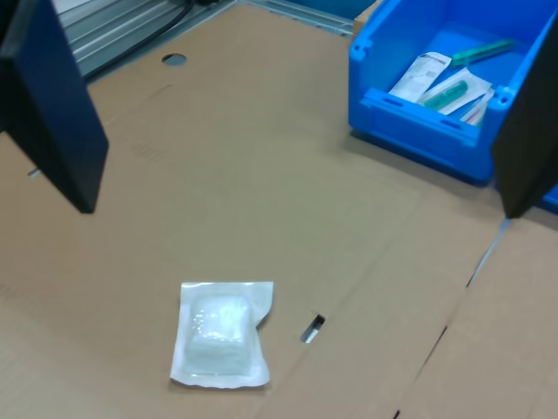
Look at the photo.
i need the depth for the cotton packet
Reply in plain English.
That's 38.5 centimeters.
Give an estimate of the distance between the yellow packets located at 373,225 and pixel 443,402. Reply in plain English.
I can't find the yellow packets in this picture.
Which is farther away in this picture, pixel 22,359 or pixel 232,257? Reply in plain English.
Pixel 232,257 is further.
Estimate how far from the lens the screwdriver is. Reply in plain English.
I don't see the screwdriver anywhere in the frame.
